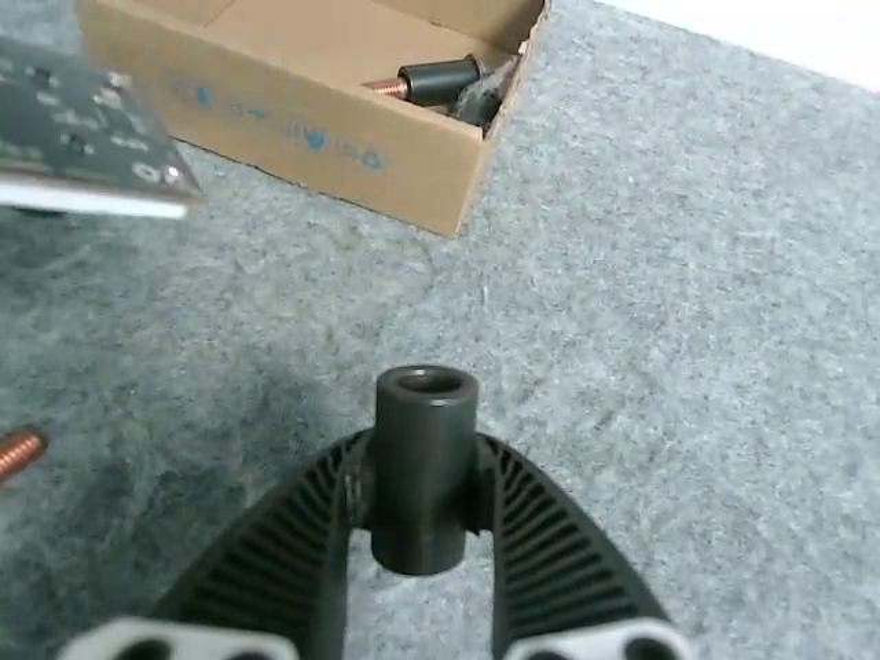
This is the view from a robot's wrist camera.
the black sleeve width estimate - 0.7 inches
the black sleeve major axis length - 1.6 inches
